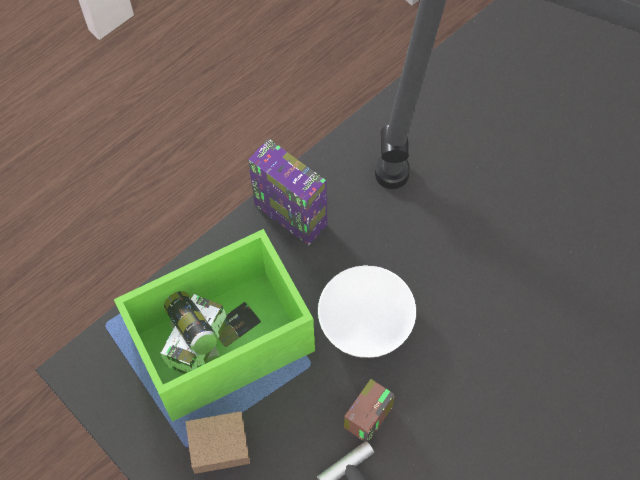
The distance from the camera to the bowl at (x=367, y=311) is 2.2 meters.
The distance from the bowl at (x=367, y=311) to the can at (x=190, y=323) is 0.4 meters.
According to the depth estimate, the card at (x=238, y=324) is 2.2 meters from the camera.
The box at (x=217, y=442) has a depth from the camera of 2.1 meters.
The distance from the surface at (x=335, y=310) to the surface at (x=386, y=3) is 1.6 meters.
